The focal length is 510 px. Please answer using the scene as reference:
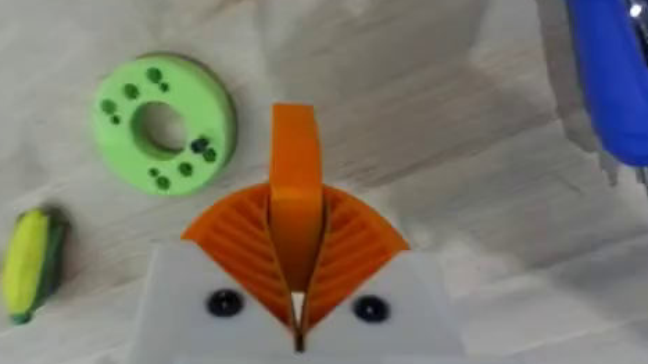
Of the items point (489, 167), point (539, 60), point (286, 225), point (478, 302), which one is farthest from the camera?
point (478, 302)

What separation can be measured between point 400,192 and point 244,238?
194mm

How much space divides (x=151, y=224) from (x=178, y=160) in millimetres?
68

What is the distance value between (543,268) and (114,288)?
0.994 ft

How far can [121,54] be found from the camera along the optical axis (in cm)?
31.2

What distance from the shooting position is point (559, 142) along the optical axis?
1.011 ft

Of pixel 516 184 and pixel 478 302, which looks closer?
pixel 516 184

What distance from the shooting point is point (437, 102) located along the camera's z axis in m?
0.306

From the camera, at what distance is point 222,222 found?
0.508 ft

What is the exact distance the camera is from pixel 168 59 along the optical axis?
29.6 cm

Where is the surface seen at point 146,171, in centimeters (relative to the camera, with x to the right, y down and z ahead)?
(-11.4, -0.7, 31.7)

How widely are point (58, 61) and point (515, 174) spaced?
0.975ft

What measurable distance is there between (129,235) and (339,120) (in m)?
0.175

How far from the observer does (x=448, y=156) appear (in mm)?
317

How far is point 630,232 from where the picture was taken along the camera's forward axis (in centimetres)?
32.4

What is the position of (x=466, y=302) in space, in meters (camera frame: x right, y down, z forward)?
(0.095, 0.081, 0.351)

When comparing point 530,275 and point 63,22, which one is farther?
point 530,275

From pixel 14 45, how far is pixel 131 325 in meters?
0.221

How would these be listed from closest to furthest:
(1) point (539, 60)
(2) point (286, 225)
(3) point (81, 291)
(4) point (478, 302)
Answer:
(2) point (286, 225), (1) point (539, 60), (4) point (478, 302), (3) point (81, 291)

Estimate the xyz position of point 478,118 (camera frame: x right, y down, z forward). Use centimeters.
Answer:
(9.0, -3.8, 30.7)

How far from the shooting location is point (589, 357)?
356 millimetres

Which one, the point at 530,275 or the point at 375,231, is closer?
the point at 375,231

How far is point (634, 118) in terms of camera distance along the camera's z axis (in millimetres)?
258
